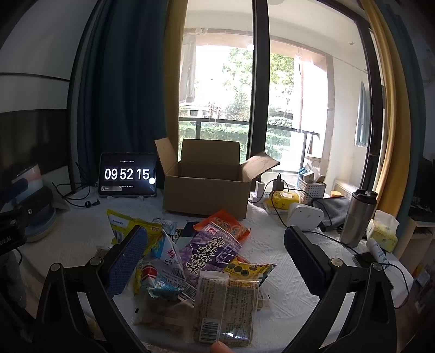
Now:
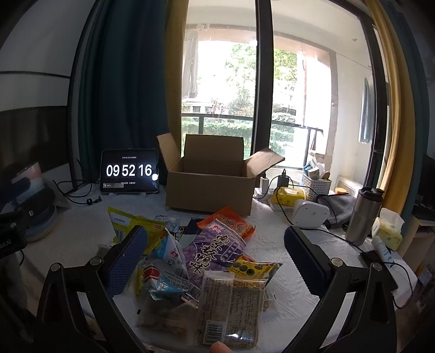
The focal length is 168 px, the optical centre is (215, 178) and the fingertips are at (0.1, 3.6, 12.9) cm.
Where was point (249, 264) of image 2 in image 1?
[244, 265]
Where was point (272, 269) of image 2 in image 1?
[266, 270]
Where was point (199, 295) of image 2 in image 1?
[195, 294]
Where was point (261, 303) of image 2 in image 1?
[255, 302]
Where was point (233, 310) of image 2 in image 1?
[228, 308]
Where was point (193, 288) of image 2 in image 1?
[189, 288]
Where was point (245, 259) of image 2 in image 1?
[239, 260]
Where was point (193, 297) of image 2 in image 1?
[189, 297]
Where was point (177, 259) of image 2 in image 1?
[173, 259]
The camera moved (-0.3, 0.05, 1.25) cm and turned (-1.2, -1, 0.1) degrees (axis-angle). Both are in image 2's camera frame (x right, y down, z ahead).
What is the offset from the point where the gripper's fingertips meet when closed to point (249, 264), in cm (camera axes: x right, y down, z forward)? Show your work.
Same point in image 1: (244, 265)
Lens distortion: too large to triangulate
Estimated depth ≈ 27.5 cm
Right of the camera ≈ 6.4 cm
Down from the camera ≈ 16.0 cm
From the fingertips = (right, down, depth) - fingertips = (6.4, 16.0, 27.5) - (0.1, 3.6, 12.9) = (6.3, 12.4, 14.6) cm
Would closing now pinch that exact spot? no
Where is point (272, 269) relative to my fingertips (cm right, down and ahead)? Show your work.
Same point in image 1: (266, 270)
Lens distortion: too large to triangulate
Estimated depth ≈ 26.8 cm
Right of the camera ≈ 10.6 cm
Down from the camera ≈ 17.1 cm
From the fingertips = (right, down, depth) - fingertips = (10.6, 17.1, 26.8) - (0.1, 3.6, 12.9) = (10.5, 13.5, 13.9) cm
Would closing now pinch that exact spot? no
